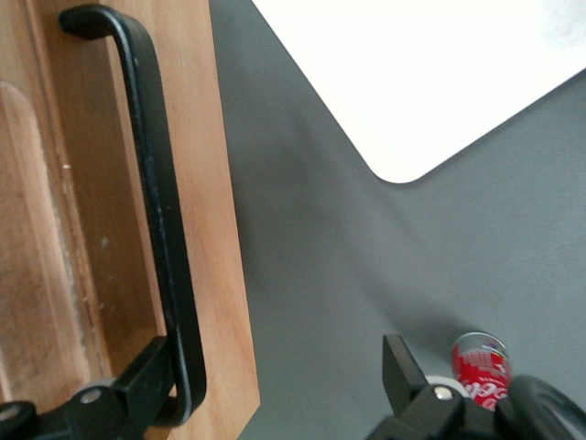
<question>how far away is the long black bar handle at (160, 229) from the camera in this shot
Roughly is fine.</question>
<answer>About 135 mm from the camera.</answer>
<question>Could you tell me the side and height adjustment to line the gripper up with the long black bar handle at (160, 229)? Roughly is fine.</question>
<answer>Shift 43 mm left and 52 mm up.</answer>
